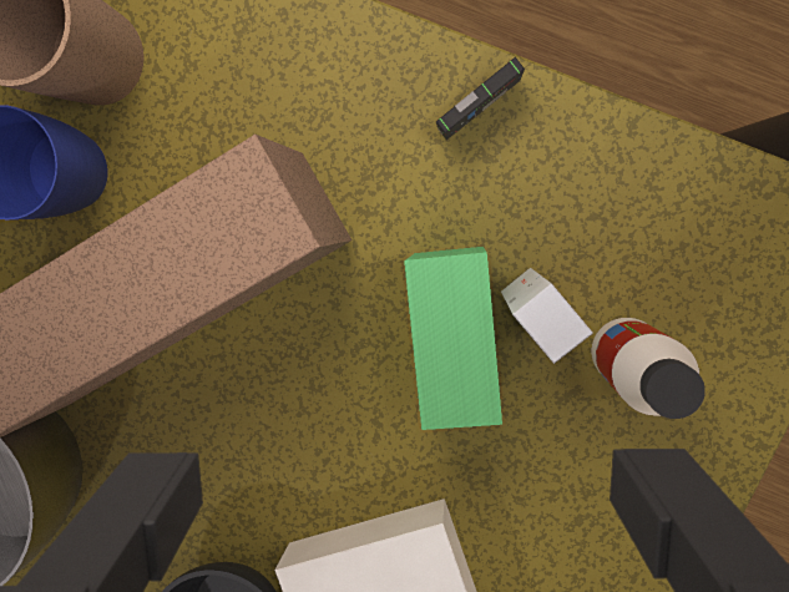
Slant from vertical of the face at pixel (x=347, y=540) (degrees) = 0
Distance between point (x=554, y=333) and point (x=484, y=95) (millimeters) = 160
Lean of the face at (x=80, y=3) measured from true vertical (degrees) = 2
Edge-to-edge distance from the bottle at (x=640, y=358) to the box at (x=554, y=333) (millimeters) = 31
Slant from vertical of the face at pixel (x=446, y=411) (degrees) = 90
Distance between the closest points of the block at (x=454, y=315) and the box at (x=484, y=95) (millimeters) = 75
